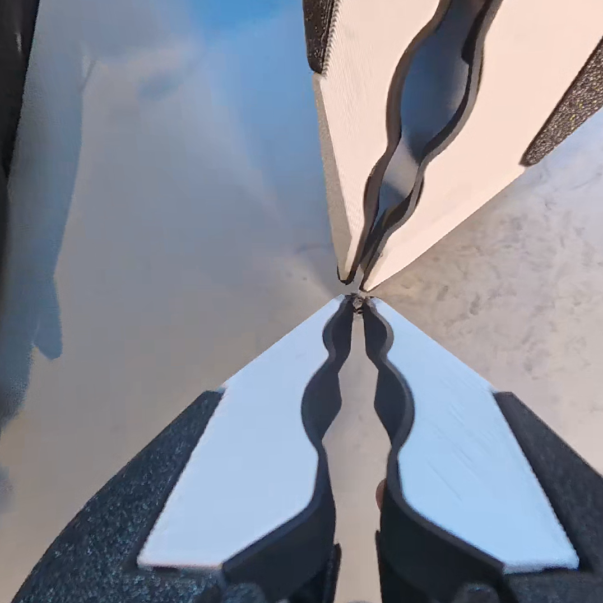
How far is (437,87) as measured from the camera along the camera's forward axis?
183 millimetres

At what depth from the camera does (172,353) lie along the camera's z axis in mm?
187

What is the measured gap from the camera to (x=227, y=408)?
0.092m

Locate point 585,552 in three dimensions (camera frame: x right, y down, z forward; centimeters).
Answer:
(4.1, 3.6, 5.6)

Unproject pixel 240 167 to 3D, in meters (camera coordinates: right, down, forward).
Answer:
(-0.022, -0.052, 0.194)

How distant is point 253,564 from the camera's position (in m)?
0.062

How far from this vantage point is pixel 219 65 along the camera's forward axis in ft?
0.660

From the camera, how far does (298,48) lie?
19.6 cm

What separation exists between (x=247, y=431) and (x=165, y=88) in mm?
167

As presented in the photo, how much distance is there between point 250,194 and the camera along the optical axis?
7.53 inches

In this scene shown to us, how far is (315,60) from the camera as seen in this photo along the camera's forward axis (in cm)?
12.3

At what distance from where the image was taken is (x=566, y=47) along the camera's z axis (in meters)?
0.103

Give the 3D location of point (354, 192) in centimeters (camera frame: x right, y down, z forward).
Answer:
(1.7, -3.1, 13.7)
